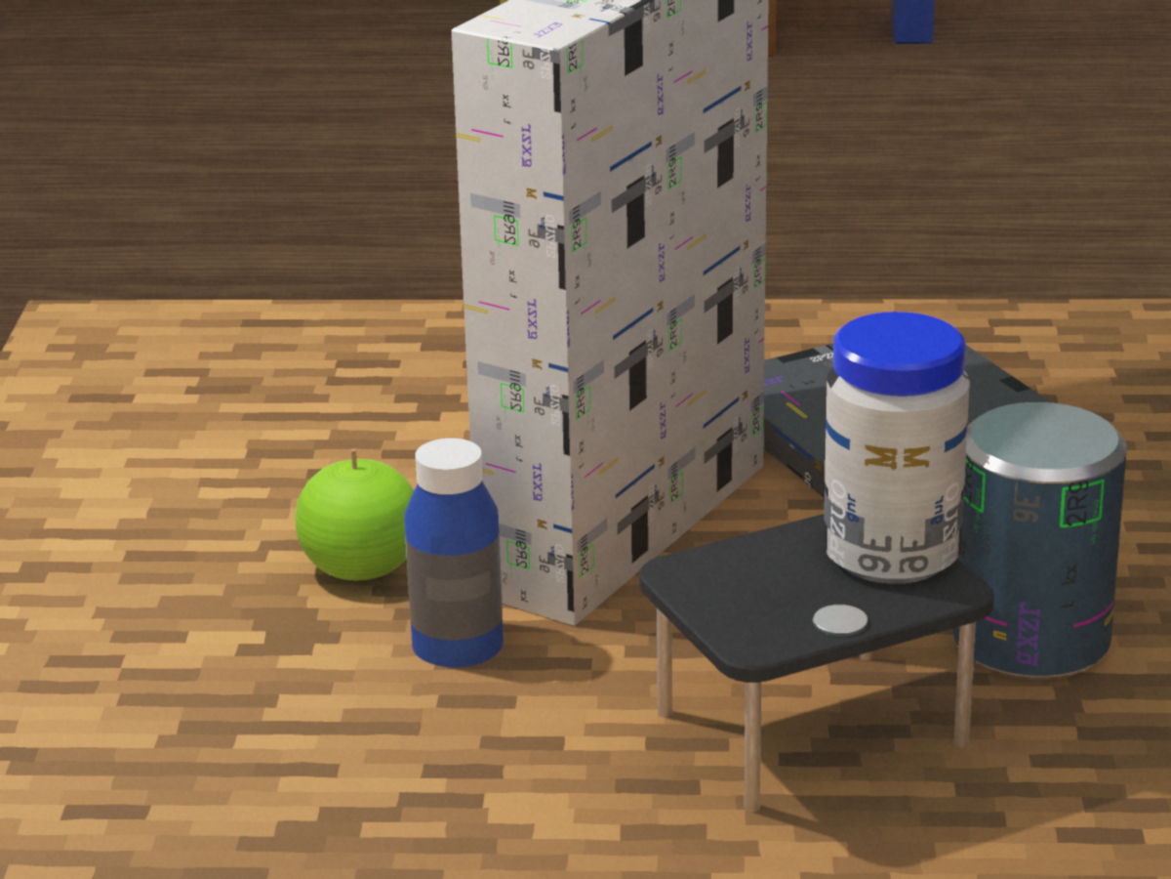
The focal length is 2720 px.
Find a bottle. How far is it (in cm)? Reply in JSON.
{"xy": [453, 558], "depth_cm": 124.5}
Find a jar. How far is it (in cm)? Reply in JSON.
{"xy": [896, 446], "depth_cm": 114.4}
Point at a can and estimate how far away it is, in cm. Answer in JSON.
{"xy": [1043, 536], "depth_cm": 121.2}
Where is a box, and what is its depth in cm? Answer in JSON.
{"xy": [611, 277], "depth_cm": 125.3}
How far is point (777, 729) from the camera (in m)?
1.221
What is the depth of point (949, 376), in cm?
114.0
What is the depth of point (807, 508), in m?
1.400
